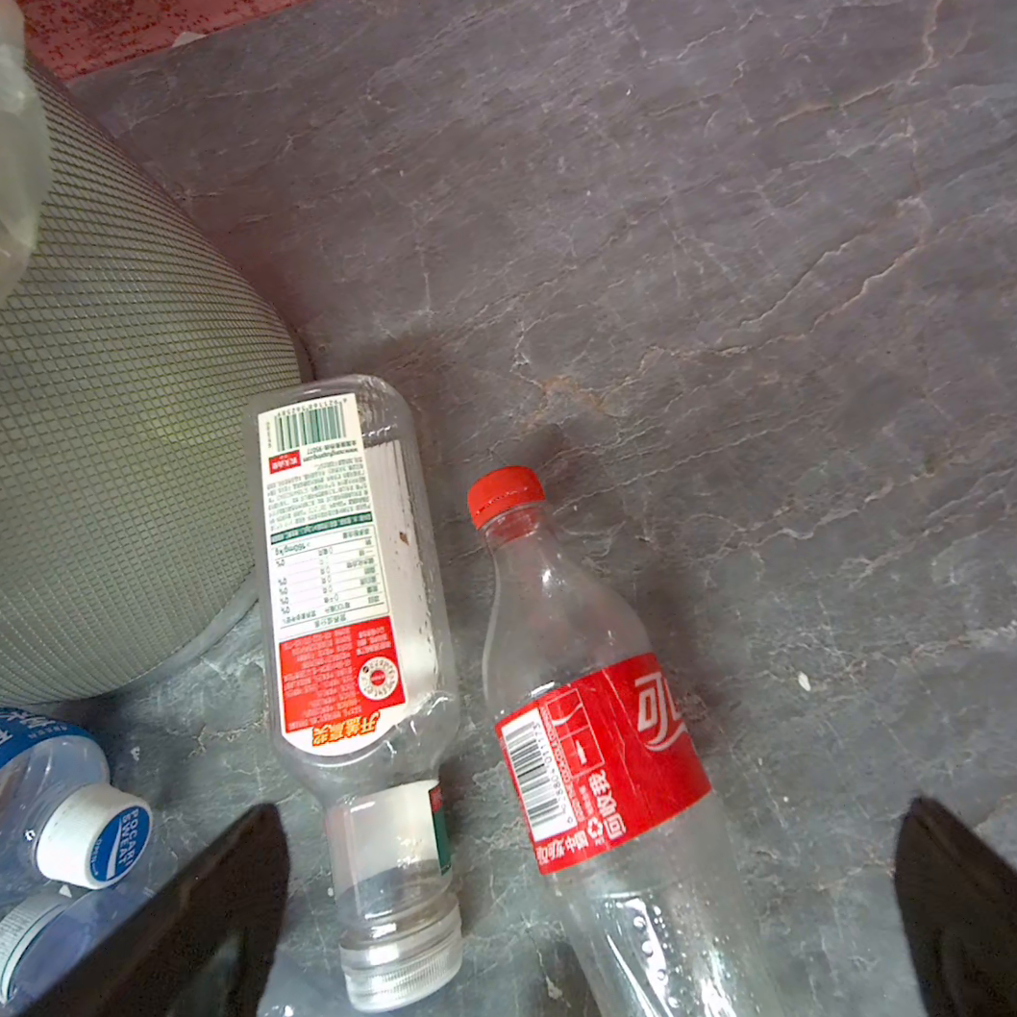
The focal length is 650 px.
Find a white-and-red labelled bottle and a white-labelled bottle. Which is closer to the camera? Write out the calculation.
White-and-red labelled bottle: pixel (623, 810), depth: about 19.5 cm
White-labelled bottle: pixel (359, 642), depth: about 22.5 cm
Depths: 19.5 < 22.5
Closer to the camera: white-and-red labelled bottle
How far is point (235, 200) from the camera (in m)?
0.384
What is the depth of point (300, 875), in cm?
26.6
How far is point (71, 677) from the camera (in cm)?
25.8
